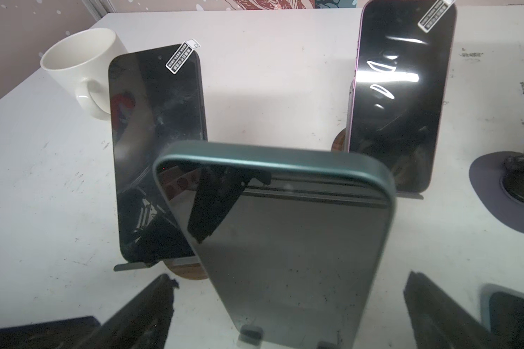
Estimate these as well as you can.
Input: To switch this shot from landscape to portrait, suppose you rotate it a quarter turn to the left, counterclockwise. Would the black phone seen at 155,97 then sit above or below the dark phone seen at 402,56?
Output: below
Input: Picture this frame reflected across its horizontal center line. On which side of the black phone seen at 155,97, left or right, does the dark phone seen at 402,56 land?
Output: right
